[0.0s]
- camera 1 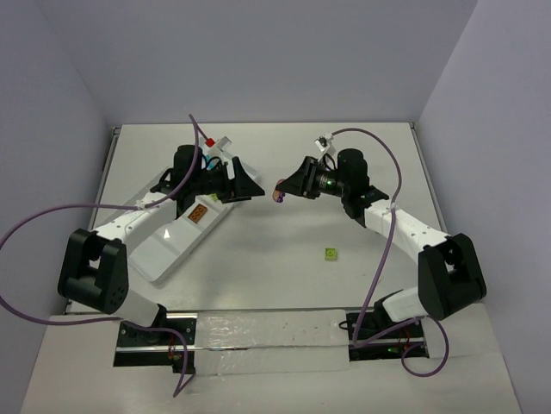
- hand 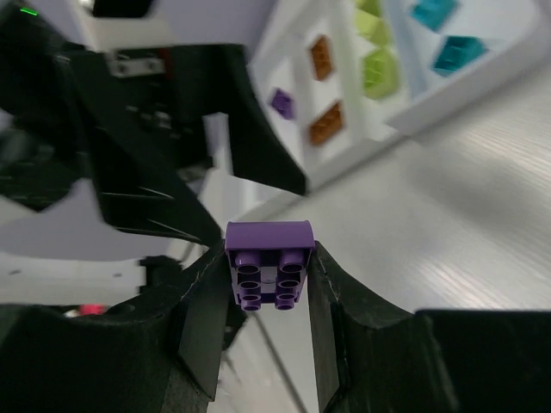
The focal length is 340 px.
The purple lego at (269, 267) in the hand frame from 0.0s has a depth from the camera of 0.13 metres.
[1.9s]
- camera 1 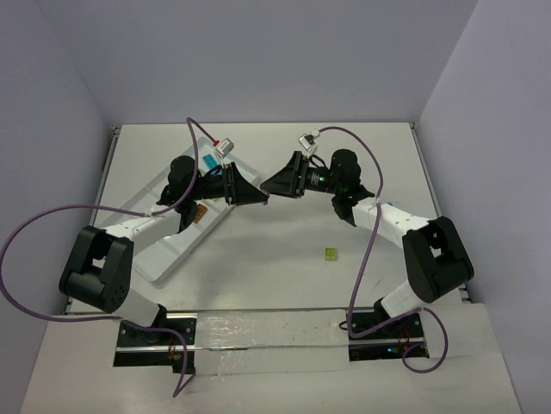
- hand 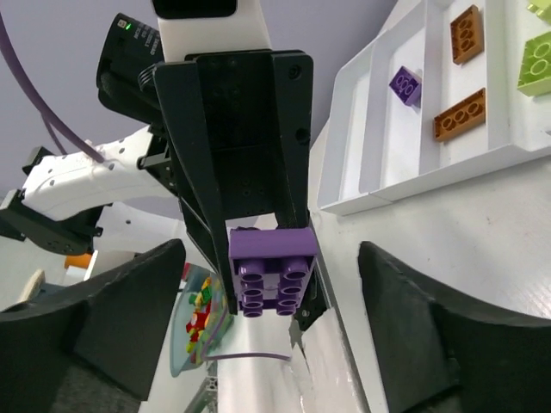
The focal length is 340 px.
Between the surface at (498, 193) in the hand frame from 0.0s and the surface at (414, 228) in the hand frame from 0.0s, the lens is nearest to the surface at (498, 193) in the hand frame from 0.0s.
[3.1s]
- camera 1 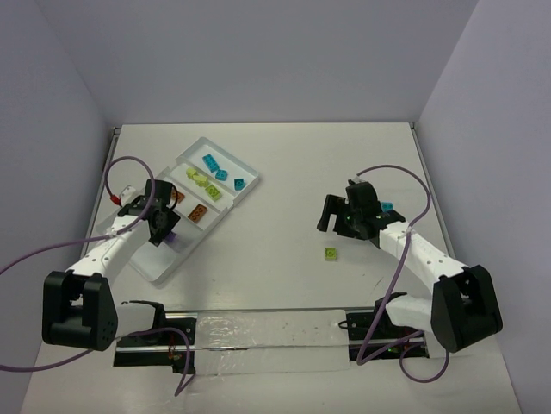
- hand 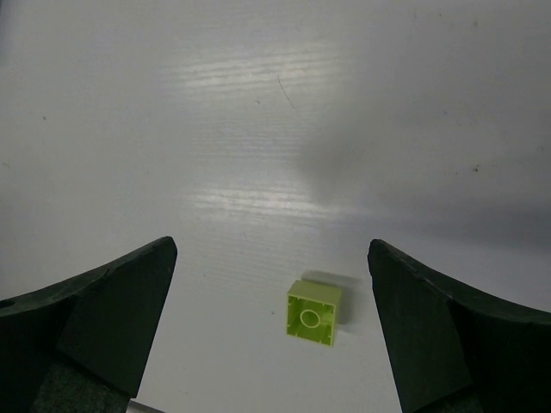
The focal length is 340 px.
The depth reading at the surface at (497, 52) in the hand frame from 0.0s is 0.25 metres.
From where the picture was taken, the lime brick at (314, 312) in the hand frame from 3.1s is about 0.21 metres away.
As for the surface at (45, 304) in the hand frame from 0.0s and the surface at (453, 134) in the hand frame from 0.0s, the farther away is the surface at (45, 304) in the hand frame from 0.0s.
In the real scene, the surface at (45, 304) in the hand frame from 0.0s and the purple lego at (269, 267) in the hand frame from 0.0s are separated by 0.45 metres, point to point.
